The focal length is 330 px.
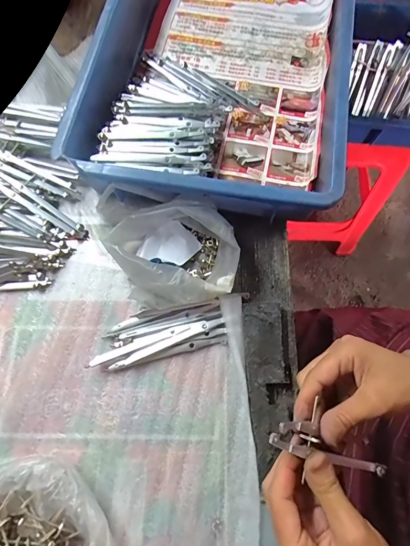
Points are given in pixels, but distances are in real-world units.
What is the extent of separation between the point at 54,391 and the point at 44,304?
9.2cm

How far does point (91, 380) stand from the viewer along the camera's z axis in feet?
1.124

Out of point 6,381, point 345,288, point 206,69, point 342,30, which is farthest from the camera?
point 345,288

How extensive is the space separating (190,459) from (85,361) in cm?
14.3

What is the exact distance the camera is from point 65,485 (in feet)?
0.955

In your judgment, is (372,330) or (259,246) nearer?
(259,246)

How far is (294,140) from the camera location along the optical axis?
1.364 feet

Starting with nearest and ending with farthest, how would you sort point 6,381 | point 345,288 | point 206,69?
point 6,381 → point 206,69 → point 345,288

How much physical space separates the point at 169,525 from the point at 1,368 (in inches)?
8.76

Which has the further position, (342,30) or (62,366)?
(342,30)

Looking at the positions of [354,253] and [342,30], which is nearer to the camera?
[342,30]

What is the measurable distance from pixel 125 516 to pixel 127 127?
1.325 ft

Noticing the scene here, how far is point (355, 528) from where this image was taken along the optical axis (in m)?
0.212

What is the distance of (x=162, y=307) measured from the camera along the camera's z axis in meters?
0.343

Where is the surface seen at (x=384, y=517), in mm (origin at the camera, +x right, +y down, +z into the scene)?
(187, 254, 343)

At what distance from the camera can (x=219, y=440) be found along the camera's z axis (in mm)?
323

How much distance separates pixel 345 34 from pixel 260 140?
0.491ft

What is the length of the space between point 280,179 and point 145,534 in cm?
39.3

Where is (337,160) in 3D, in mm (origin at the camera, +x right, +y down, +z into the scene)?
(132, -112, 321)

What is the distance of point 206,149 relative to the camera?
0.383 meters

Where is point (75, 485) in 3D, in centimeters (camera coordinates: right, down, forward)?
(-11.2, 18.4, 29.2)

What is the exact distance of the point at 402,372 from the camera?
25.6 cm

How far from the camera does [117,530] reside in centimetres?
30.5
